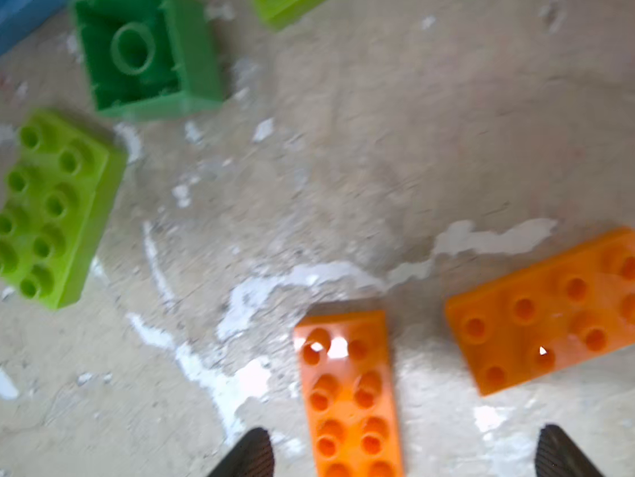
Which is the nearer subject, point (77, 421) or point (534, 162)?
point (534, 162)

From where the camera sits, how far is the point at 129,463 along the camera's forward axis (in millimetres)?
187

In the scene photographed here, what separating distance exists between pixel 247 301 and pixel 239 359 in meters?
0.02

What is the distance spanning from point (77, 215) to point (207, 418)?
0.09 metres

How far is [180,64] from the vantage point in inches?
4.78

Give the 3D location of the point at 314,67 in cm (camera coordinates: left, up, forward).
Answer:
(0.0, 5.4, 13.2)

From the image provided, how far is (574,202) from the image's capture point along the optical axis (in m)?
0.11

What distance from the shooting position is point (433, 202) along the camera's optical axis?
0.412 feet

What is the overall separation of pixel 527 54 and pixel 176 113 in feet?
0.39

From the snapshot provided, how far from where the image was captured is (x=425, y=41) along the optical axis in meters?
0.12

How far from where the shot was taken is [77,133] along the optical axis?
154 mm

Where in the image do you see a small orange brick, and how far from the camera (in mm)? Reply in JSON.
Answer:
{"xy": [353, 404], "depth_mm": 132}

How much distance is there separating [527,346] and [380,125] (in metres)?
0.08

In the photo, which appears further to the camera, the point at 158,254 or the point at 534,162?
the point at 158,254

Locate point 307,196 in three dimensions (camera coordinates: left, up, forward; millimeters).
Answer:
(2, 14, 140)

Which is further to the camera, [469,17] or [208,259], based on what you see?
[208,259]

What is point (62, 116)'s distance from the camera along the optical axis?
167 millimetres

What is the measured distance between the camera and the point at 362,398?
134 millimetres
